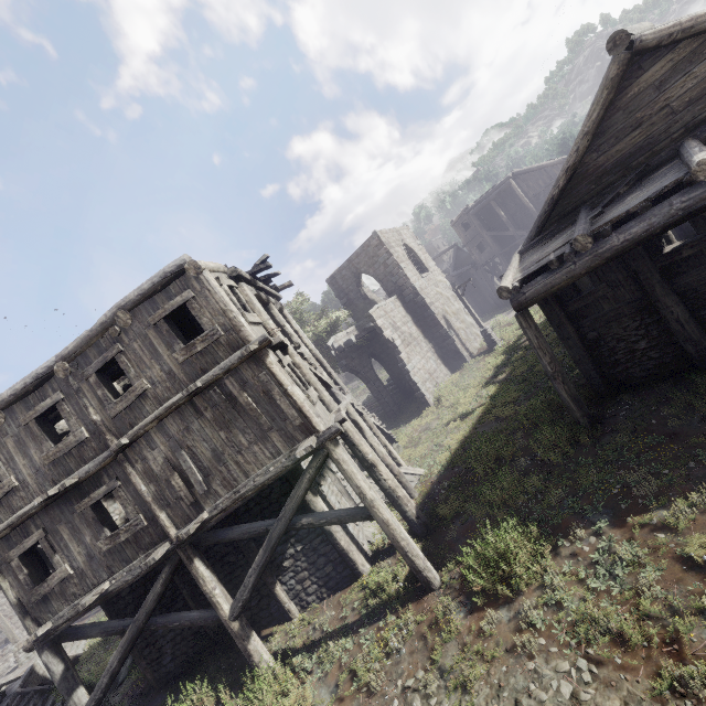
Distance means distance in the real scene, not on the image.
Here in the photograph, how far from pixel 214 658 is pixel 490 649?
887cm

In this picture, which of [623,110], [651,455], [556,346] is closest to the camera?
[651,455]

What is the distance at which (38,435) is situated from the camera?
932cm

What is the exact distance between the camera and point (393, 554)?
1088 cm

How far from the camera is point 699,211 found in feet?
22.7

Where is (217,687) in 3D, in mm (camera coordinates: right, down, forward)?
(-3463, 8580, 9047)

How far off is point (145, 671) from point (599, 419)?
16088mm

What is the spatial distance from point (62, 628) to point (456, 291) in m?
24.8

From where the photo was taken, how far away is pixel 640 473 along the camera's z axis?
25.0ft

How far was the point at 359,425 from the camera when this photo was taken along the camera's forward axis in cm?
1329

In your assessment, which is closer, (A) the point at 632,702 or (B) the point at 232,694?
(A) the point at 632,702

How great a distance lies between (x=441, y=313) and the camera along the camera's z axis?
84.2 ft

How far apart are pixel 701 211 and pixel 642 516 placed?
19.8ft

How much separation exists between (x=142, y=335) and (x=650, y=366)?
1423cm

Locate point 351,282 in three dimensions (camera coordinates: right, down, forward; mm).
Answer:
(-128, -5438, 27406)

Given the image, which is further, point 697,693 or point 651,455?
point 651,455

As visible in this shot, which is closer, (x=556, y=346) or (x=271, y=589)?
(x=271, y=589)

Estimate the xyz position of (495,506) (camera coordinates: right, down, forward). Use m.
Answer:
(3.67, 3.95, 9.06)

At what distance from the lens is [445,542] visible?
9.80 metres

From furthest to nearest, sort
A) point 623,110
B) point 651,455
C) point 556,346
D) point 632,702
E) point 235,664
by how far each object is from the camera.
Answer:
point 556,346 > point 235,664 > point 623,110 > point 651,455 > point 632,702

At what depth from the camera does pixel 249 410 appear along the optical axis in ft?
29.1

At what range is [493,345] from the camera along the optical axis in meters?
25.0

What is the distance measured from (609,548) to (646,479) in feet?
5.86
